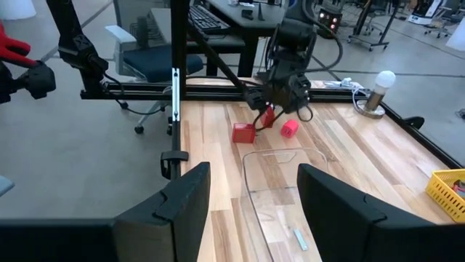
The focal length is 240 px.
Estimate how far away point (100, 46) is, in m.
2.954
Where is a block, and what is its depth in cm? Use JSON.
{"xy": [243, 129], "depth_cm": 60.5}
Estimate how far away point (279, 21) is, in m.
1.194
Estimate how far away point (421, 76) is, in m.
3.896
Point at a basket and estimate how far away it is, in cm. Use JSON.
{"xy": [439, 191], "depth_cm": 52.8}
